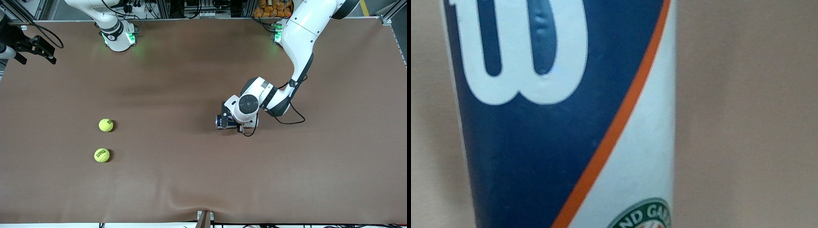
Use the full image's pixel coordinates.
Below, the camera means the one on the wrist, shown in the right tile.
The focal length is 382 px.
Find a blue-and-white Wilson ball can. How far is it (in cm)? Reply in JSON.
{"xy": [564, 136], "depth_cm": 8.9}
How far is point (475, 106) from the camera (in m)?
0.091
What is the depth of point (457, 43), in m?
0.089
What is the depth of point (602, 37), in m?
0.085
